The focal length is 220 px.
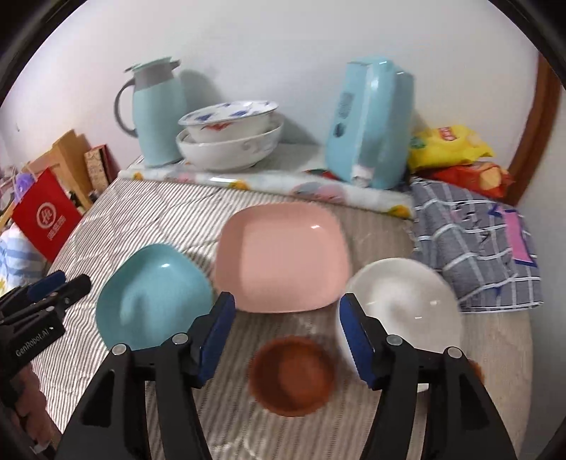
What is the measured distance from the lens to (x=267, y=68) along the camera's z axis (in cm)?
33.4

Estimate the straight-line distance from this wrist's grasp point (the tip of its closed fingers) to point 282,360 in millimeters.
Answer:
85

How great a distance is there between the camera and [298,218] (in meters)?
0.29

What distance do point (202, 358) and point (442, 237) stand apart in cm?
26.1

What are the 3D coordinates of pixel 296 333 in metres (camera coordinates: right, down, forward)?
(0.009, 0.092, 0.204)

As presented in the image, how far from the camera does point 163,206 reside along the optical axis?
0.33 meters

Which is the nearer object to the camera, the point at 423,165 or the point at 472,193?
the point at 472,193

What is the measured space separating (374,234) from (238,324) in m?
0.21

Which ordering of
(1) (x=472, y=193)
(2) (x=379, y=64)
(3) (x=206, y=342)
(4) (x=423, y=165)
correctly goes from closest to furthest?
(3) (x=206, y=342) < (2) (x=379, y=64) < (1) (x=472, y=193) < (4) (x=423, y=165)

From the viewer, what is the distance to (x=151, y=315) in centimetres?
20.3

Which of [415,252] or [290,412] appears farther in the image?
[415,252]

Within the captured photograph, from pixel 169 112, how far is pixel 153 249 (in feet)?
0.98

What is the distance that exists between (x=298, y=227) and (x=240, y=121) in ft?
0.59

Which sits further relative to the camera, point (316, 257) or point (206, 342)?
point (316, 257)

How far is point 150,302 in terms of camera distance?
21.1cm

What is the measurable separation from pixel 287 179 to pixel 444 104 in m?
0.37

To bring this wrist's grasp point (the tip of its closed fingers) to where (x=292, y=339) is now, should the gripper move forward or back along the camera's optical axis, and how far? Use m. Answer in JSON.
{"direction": "forward", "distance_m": 0.046}

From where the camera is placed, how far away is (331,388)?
0.15m

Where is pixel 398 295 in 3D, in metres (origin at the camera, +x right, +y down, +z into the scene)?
(0.111, 0.055, 0.193)

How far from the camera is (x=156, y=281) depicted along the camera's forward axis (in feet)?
0.73

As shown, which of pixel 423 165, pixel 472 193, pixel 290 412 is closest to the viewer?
pixel 290 412

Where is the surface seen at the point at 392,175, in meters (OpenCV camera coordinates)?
(0.166, -0.104, 0.306)

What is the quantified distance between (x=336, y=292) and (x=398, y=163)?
0.745 ft

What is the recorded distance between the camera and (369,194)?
0.954 feet

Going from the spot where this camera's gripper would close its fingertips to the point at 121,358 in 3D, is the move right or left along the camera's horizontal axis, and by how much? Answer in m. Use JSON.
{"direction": "left", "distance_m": 0.062}

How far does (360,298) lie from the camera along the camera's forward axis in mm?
184

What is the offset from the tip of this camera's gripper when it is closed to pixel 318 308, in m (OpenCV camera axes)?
(0.031, 0.034, 0.091)
